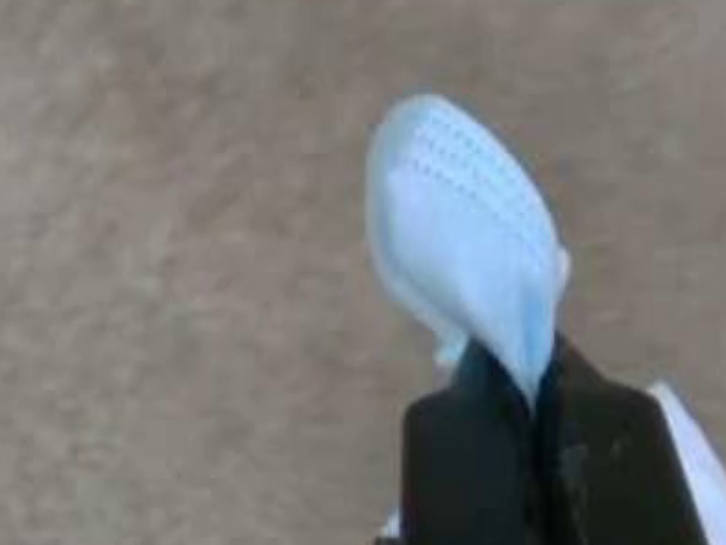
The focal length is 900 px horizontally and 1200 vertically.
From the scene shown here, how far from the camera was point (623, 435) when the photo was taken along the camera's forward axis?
0.114 meters

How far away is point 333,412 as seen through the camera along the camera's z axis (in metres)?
0.178

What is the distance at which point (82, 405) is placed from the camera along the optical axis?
0.178 meters

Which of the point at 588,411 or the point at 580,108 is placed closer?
the point at 588,411

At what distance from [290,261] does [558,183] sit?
5.6cm

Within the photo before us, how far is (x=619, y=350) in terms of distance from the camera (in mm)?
187

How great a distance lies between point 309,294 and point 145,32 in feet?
0.160

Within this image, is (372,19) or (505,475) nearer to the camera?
(505,475)

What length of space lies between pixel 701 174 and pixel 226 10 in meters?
0.098

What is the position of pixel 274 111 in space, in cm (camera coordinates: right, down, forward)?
(-1.7, -2.3, 18.1)

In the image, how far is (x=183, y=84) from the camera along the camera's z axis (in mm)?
179

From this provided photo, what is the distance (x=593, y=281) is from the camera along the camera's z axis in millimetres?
186

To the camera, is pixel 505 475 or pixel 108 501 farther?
pixel 108 501

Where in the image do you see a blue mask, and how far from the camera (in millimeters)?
[464, 237], 126 millimeters

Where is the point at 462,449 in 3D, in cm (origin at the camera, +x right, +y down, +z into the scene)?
(1.3, 1.8, 11.6)

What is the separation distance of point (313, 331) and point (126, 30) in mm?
56

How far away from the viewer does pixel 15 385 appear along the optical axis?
7.06 inches

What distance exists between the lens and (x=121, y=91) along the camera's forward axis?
17.8 centimetres
